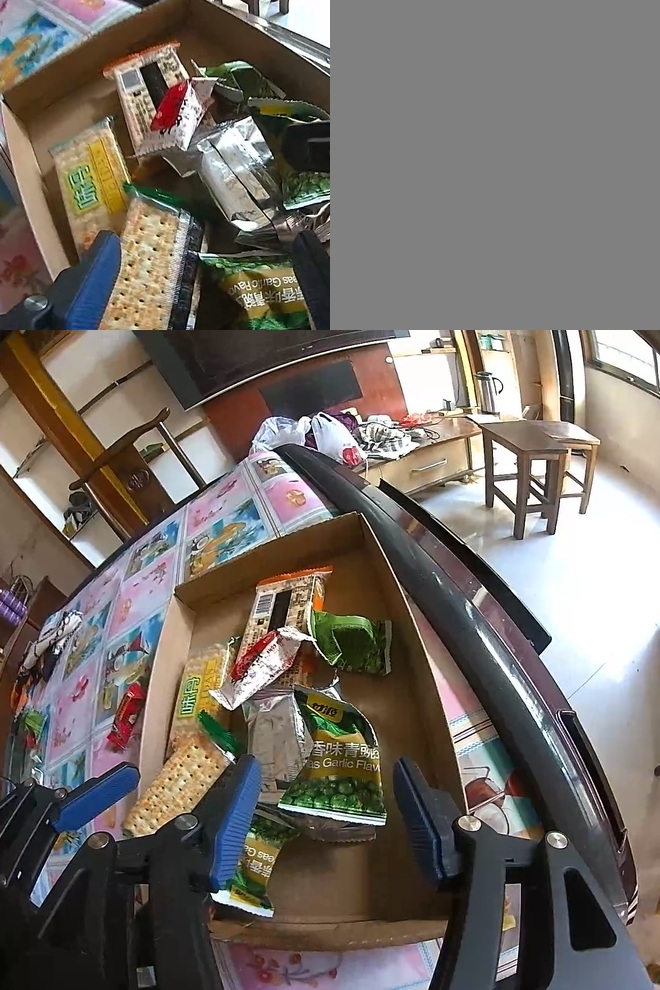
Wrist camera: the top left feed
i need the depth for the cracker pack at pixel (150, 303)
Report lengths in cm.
14.8
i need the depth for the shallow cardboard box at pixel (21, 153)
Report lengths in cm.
24.4
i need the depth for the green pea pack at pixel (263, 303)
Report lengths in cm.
14.2
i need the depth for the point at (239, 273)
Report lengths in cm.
14.8
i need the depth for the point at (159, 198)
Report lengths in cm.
18.1
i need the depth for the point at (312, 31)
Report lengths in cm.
135.8
